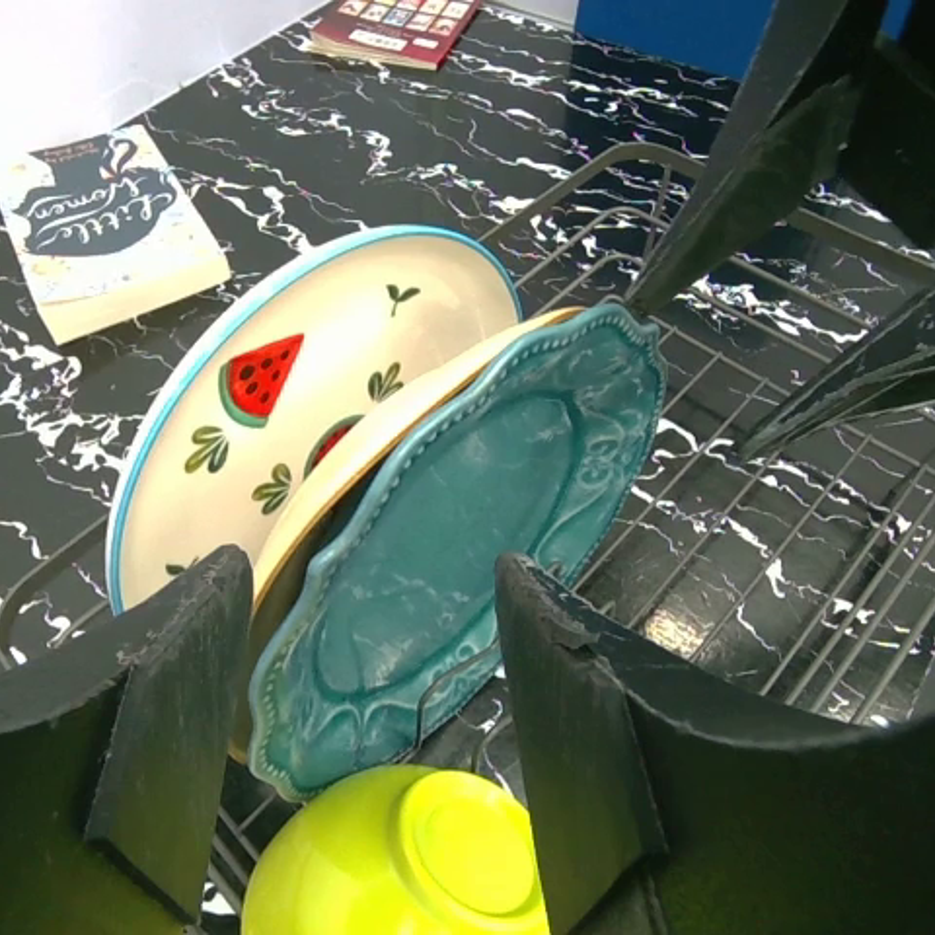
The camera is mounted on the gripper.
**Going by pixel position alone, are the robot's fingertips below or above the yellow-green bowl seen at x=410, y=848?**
Above

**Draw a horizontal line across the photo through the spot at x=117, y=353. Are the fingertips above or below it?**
Below

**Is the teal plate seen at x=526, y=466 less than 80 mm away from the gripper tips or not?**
No

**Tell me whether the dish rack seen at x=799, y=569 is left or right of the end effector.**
right

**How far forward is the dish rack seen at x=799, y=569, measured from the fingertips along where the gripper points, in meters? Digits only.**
0.132

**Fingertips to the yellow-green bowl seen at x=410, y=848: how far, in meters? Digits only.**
0.112

